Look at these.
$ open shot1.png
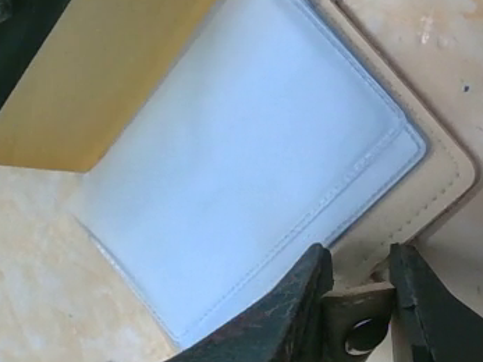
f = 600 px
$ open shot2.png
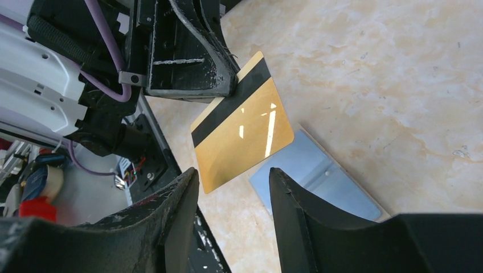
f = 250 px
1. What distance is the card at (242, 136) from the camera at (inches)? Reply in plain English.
In this image, the depth of the card at (242, 136) is roughly 5.4 inches.
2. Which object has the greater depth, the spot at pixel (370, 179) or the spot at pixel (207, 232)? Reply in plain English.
Of the spot at pixel (370, 179) and the spot at pixel (207, 232), the more remote from the camera is the spot at pixel (207, 232).
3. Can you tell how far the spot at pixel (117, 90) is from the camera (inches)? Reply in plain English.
The spot at pixel (117, 90) sits 10.9 inches from the camera.
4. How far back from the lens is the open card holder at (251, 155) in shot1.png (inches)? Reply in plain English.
The open card holder at (251, 155) in shot1.png lies at roughly 6.5 inches from the camera.
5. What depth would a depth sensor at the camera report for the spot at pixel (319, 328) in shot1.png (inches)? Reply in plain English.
The distance between the lens and the spot at pixel (319, 328) in shot1.png is 5.0 inches.
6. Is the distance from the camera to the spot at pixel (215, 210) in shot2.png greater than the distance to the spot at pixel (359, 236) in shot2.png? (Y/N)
Y
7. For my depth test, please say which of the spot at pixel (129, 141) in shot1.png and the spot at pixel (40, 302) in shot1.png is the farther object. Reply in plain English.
From the camera's viewpoint, the farther of the spot at pixel (129, 141) in shot1.png and the spot at pixel (40, 302) in shot1.png is the spot at pixel (40, 302) in shot1.png.
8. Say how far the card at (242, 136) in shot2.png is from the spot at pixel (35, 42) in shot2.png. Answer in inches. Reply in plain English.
The Euclidean distance from the card at (242, 136) in shot2.png to the spot at pixel (35, 42) in shot2.png measures 10.2 inches.
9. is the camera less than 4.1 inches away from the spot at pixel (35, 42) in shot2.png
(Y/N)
N
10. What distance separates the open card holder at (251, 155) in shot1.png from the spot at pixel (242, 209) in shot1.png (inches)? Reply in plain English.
A straight line from the open card holder at (251, 155) in shot1.png to the spot at pixel (242, 209) in shot1.png would be 0.6 inches long.
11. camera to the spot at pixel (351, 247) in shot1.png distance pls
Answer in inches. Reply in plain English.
The spot at pixel (351, 247) in shot1.png lies at roughly 6.1 inches from the camera.
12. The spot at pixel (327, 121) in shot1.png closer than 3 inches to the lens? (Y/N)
N
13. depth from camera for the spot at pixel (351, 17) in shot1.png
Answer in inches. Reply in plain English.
The distance between the camera and the spot at pixel (351, 17) in shot1.png comes out to 5.8 inches.
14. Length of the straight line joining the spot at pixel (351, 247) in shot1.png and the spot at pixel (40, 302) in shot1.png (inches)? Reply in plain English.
The straight-line distance between the spot at pixel (351, 247) in shot1.png and the spot at pixel (40, 302) in shot1.png is 5.1 inches.
